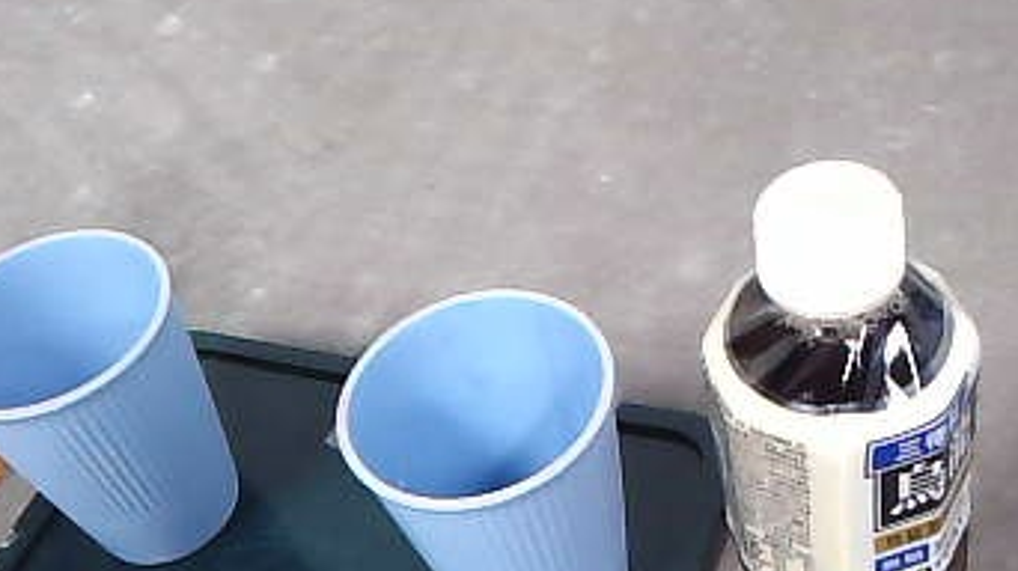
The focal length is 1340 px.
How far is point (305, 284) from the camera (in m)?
0.592
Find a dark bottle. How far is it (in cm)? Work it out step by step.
Pixel: (852, 501)
Opposite edges: (724, 466), (971, 466)
Size in the image = 971 - 724 = 247 px
Real size ~ 5.8 cm
Depth = focal length * real size / size in the image = 1340 * 5.8 / 247 = 31.5 cm
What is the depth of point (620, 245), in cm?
57.4
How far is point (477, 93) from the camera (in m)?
0.656
